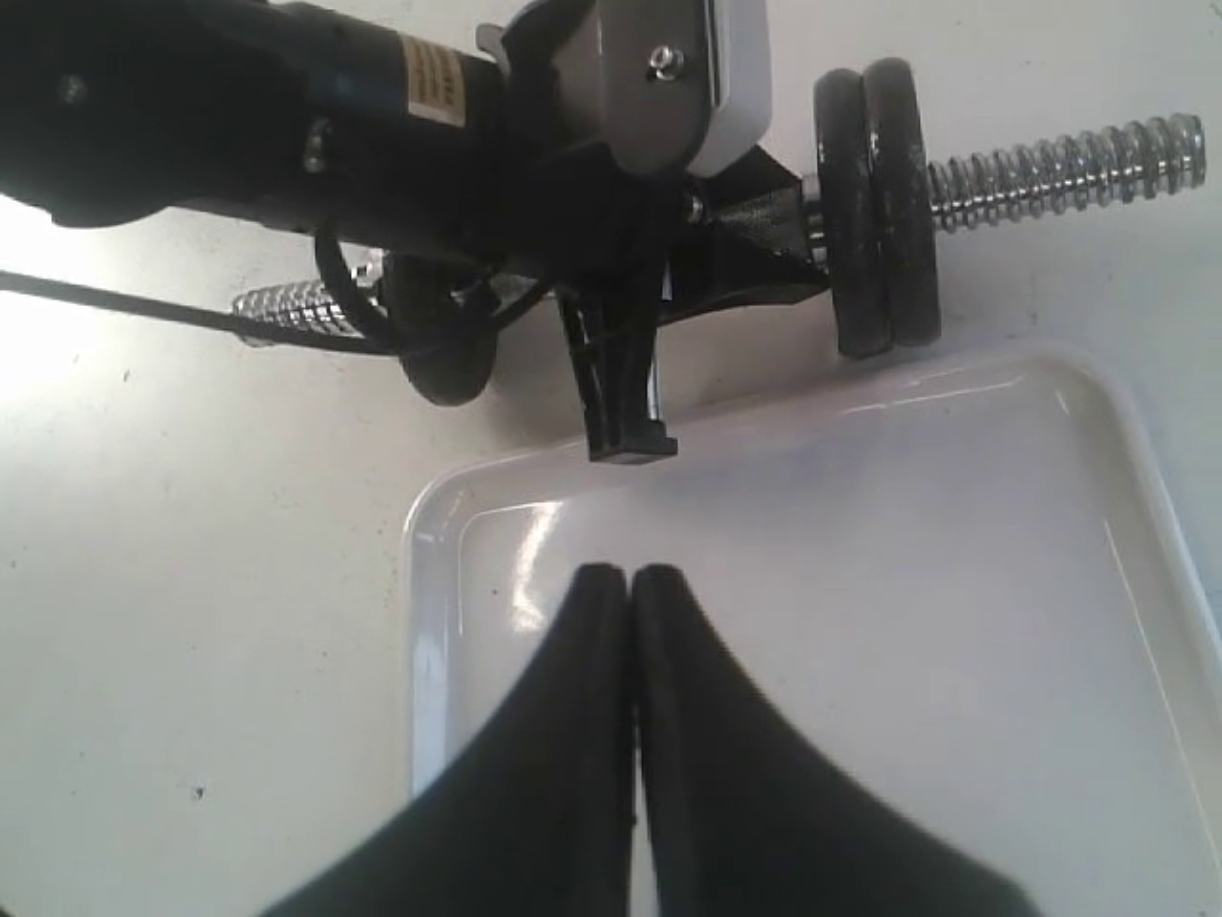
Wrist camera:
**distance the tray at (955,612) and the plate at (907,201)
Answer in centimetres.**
about 13.1 centimetres

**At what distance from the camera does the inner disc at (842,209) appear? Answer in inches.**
about 10.9 inches

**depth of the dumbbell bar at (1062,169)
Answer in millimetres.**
about 288 millimetres

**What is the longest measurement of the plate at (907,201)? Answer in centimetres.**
about 8.6 centimetres

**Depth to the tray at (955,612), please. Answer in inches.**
about 11.9 inches

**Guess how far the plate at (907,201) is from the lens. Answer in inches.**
about 10.6 inches

